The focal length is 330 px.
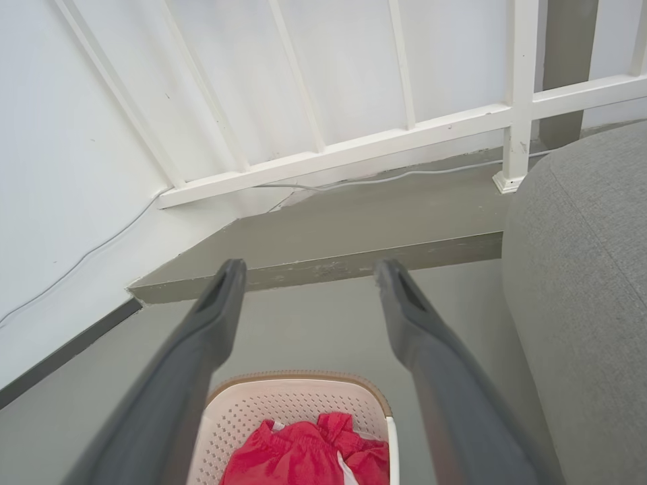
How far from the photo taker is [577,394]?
0.28m

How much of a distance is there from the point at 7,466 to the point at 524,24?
1.30 metres

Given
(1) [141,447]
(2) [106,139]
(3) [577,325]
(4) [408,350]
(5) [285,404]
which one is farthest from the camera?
(2) [106,139]

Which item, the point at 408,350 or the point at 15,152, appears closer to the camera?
the point at 408,350

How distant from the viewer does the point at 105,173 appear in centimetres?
75.5

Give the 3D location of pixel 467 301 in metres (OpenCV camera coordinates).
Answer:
(0.265, 0.109, 0.631)

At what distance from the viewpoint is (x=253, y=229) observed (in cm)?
93.3

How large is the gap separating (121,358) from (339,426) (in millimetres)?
608

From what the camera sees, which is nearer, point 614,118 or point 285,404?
point 285,404

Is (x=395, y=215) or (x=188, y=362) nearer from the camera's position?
(x=188, y=362)

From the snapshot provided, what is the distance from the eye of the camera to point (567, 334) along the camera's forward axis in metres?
0.30

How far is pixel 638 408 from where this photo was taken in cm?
21.6

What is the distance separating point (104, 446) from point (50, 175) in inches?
34.51

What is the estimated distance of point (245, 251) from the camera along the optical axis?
0.86 m

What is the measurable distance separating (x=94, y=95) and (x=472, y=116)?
791 mm

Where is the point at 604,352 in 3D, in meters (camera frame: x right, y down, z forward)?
(0.205, 0.080, 0.250)

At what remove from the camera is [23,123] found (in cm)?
63.7

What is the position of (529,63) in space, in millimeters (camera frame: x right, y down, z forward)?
(351, -305, 578)

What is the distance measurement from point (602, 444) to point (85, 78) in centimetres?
97.3

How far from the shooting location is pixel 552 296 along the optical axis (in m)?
0.32

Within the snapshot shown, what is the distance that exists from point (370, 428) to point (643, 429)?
1.107 feet

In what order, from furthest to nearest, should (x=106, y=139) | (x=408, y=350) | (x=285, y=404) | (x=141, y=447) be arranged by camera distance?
(x=106, y=139) > (x=285, y=404) > (x=408, y=350) > (x=141, y=447)

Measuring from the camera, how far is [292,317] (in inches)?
28.70
